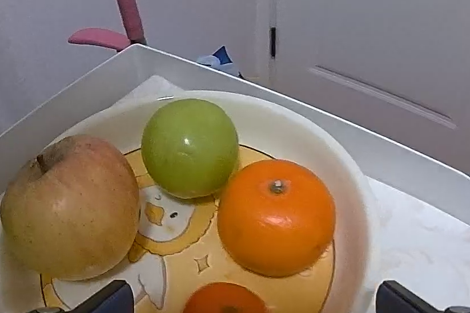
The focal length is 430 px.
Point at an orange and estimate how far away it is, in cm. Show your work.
Position in the image: (276, 212)
Edge pixels: (217, 218), (334, 218)
Apparent size = 334 - 217 = 117 px
Actual size ≈ 5.5 cm
Distance = focal length · actual size / apparent size = 430 · 5.5 / 117 = 20.2 cm
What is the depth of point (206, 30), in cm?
112.1
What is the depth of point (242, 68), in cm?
135.5
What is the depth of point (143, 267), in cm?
21.7
